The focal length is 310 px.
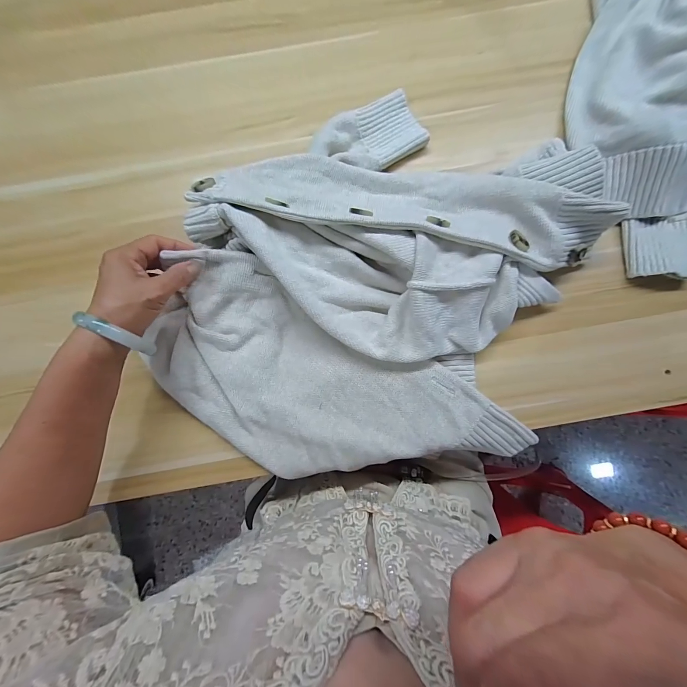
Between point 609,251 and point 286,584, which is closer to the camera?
point 286,584

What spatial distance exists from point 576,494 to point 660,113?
0.92m

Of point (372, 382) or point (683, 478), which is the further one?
point (683, 478)

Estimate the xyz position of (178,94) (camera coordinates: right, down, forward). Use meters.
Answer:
(-0.232, -0.351, 0.437)

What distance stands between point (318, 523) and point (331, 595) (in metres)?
0.08

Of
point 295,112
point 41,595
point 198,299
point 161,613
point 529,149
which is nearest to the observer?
point 161,613

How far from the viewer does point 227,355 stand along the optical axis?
0.36 m

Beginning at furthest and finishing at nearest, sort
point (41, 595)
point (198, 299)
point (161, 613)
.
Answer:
point (198, 299)
point (41, 595)
point (161, 613)

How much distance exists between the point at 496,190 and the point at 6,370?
0.64m

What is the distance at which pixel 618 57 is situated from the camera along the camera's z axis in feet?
1.23

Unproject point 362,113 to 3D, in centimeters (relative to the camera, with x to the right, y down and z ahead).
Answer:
(2.4, -28.6, 38.7)

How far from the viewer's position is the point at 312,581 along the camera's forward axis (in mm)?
241

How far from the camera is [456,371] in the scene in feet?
1.20

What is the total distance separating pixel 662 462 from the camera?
1037 millimetres

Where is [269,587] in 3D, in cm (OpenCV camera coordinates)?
(-5.4, 17.9, 22.8)

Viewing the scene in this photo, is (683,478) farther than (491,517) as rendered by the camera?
Yes

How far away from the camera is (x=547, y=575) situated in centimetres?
10.9

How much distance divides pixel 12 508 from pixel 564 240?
0.57 metres

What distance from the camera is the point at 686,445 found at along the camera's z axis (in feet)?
3.38

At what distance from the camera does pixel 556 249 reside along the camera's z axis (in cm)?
33.8

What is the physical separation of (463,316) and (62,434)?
401 mm

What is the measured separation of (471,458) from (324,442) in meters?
0.26

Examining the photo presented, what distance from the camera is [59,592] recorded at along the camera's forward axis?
232 mm
